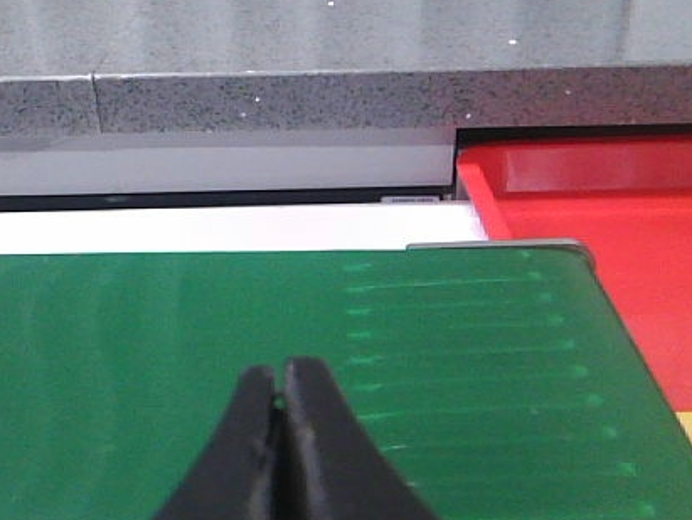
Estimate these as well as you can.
1. distance camera the point at (130, 69)
Use centimeters.
Close to 49.5 centimetres.
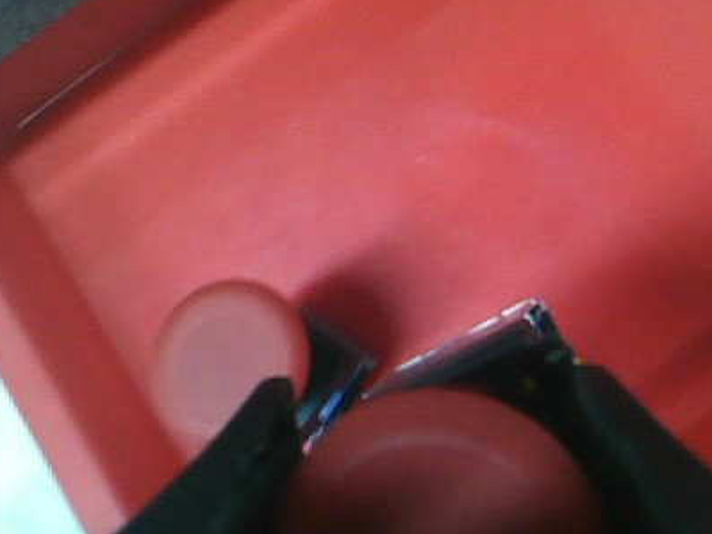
2. distance camera the point at (382, 372)
Use centimeters.
Close to 27.8 centimetres.
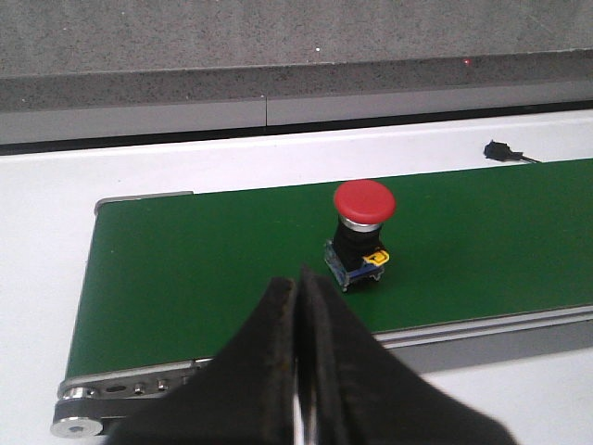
3. distance camera the red button at (361, 233)
Use centimeters.
Close to 28.3 centimetres.
